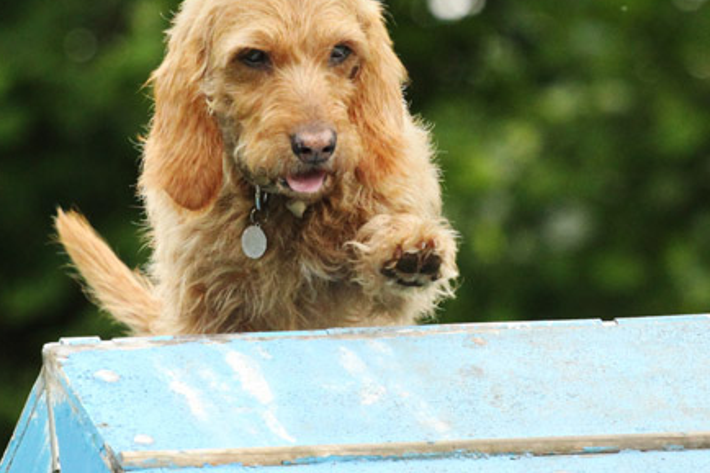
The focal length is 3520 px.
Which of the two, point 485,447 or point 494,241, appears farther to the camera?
point 494,241

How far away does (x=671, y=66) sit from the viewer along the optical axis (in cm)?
1584

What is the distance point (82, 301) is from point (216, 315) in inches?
350

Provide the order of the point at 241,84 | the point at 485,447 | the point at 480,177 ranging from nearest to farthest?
the point at 485,447 → the point at 241,84 → the point at 480,177

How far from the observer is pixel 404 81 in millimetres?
7770

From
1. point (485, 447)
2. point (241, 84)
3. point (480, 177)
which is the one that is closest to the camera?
point (485, 447)

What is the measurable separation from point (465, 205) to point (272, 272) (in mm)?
7485

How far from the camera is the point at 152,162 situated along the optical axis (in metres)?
7.35

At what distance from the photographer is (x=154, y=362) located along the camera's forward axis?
201 inches

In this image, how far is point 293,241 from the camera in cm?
721

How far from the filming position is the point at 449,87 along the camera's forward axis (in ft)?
52.8

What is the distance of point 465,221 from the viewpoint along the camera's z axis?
14.7 m

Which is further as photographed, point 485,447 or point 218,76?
point 218,76

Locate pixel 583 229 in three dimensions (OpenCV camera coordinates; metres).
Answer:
(1.01, -0.03, 15.49)

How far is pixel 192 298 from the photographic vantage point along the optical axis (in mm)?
7400

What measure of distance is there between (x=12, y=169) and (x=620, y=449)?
1146 centimetres

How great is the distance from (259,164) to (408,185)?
61 cm

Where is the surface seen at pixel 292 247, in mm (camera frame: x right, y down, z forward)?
(-129, 24, 7220)

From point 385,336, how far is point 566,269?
10030 mm

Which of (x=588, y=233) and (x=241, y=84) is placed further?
(x=588, y=233)

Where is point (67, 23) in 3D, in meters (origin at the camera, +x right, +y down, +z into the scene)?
(-1.26, -0.93, 15.47)

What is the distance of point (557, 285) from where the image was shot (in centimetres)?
1545

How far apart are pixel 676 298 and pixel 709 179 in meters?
1.21
